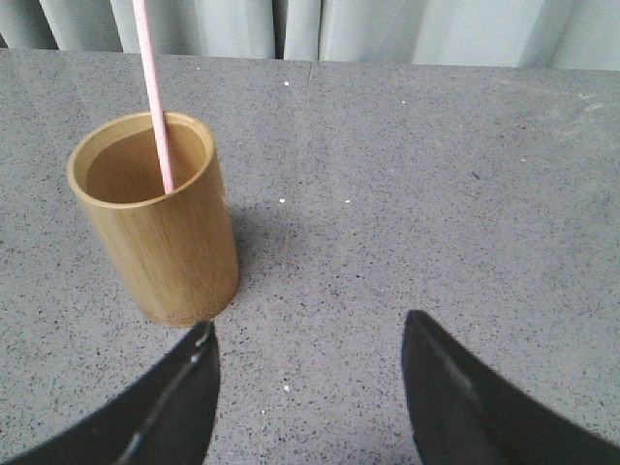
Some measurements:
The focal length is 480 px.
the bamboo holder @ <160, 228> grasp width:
2.9in
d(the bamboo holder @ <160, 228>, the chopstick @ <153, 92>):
3.3in
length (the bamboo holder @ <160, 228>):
5.7in
